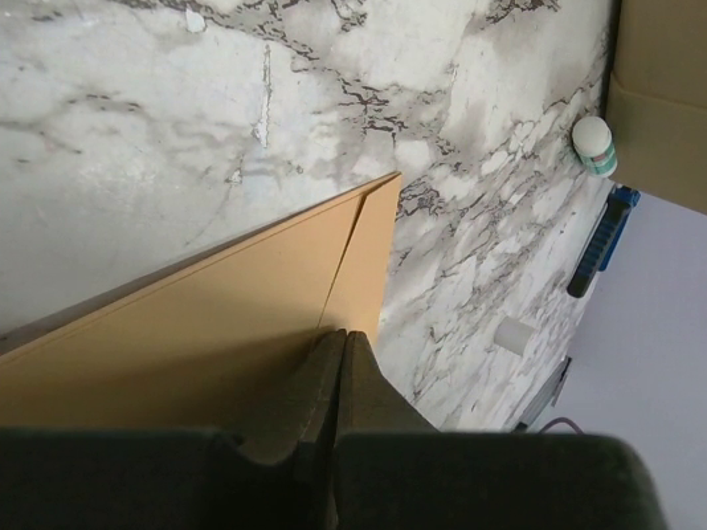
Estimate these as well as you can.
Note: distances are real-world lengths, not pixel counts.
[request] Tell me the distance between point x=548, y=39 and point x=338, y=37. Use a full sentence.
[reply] Measured in 3D, the distance from point x=548, y=39 to point x=338, y=37 is 131 millimetres.
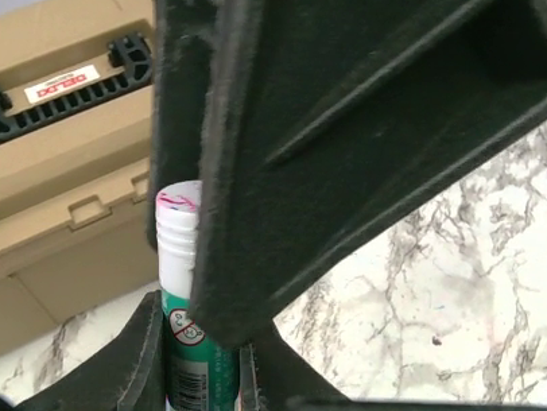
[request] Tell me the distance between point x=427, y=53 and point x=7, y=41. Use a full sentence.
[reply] Measured in 3D, the distance from point x=427, y=53 to point x=7, y=41 is 423 millimetres.
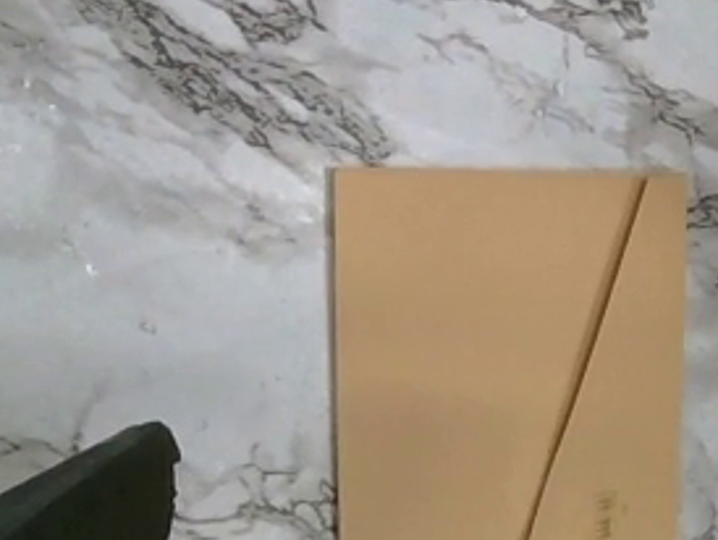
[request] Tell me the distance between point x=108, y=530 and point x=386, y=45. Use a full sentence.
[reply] Measured in 3D, the distance from point x=108, y=530 to point x=386, y=45 is 166 millimetres.
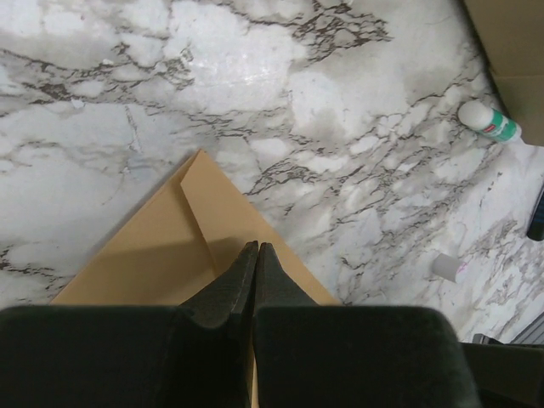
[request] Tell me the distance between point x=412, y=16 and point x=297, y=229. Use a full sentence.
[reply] Measured in 3D, the distance from point x=412, y=16 to point x=297, y=229 is 144 millimetres.
